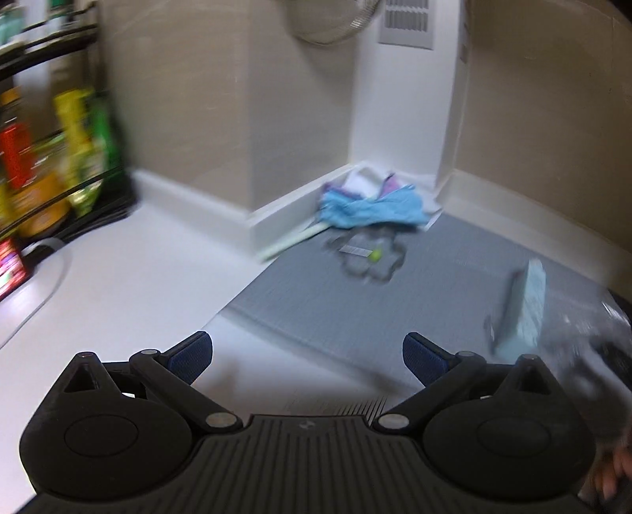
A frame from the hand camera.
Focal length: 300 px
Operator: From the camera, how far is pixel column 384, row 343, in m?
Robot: 0.268 metres
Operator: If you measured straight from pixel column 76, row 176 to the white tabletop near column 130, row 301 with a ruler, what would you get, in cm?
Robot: 26.8 centimetres
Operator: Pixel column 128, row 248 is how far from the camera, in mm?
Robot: 387 millimetres
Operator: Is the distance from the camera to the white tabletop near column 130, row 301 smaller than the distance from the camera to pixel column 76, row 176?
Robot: yes
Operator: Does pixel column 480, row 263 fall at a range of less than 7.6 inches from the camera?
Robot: no
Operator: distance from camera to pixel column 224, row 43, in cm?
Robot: 21.5 centimetres
